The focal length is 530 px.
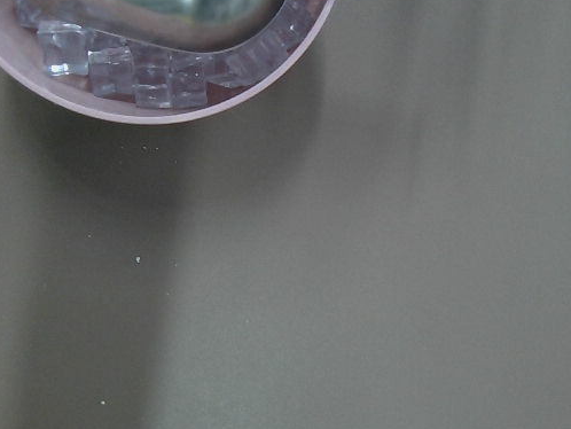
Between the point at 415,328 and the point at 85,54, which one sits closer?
the point at 85,54

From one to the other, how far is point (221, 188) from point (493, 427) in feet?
0.825

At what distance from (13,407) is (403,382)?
0.858 ft

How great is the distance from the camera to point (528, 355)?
1.200ft

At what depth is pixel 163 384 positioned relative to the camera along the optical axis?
360 mm

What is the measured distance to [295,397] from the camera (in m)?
0.363

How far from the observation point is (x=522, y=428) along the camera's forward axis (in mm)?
367

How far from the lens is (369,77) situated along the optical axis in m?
0.357

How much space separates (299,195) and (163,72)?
11.8 cm

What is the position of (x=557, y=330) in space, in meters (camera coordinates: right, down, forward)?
(0.191, 0.082, 0.366)

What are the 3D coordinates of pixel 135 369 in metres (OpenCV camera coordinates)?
(-0.100, 0.104, 0.359)

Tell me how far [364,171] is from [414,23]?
106 mm

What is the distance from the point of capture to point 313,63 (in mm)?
356

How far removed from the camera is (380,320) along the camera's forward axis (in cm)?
36.3

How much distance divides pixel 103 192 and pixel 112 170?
1.6 centimetres

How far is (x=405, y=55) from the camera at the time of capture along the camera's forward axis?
1.171 feet

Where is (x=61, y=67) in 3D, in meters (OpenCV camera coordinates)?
(-0.120, -0.079, 0.289)

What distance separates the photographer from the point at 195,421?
36.1 cm

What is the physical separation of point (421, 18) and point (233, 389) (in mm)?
282

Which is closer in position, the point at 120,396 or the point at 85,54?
the point at 85,54
